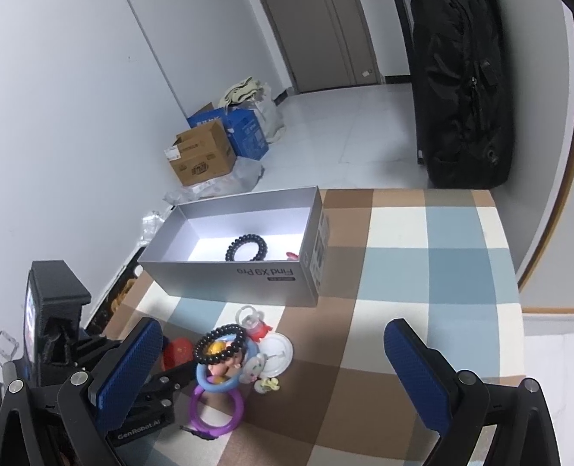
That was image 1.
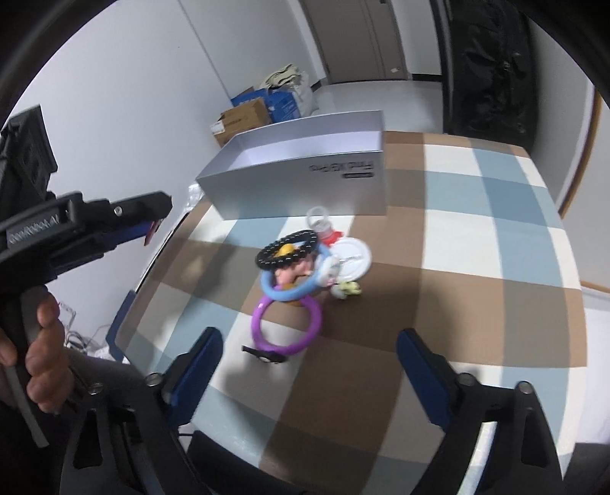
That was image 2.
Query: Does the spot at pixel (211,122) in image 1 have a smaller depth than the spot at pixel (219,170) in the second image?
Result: No.
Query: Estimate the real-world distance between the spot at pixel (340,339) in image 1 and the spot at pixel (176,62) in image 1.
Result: 1.536 m.
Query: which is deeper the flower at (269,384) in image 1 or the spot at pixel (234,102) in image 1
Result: The spot at pixel (234,102) in image 1.
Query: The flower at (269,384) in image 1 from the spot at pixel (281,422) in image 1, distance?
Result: 0.032 m.
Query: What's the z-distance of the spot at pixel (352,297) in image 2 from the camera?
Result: 0.157 m.
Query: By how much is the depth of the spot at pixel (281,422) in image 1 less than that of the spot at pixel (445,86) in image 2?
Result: 0.465 m.
